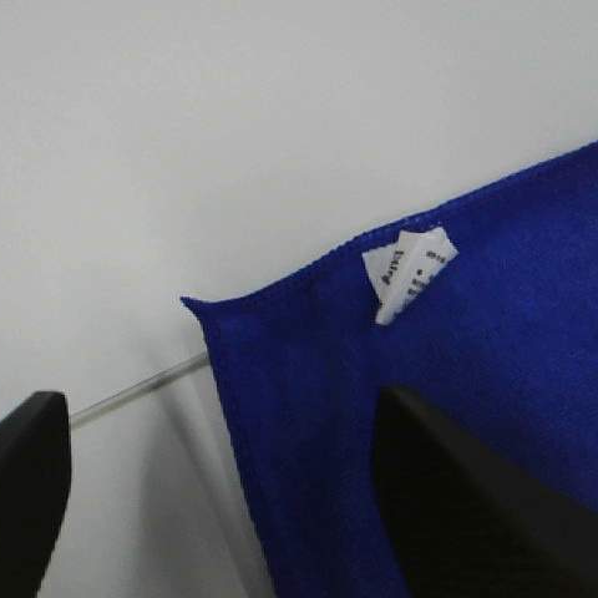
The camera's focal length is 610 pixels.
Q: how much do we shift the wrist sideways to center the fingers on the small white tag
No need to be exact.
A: 5cm to the right
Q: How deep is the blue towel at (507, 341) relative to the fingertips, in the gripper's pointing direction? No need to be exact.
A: approximately 5cm
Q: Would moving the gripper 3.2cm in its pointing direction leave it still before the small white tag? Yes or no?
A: yes
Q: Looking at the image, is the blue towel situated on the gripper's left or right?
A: right
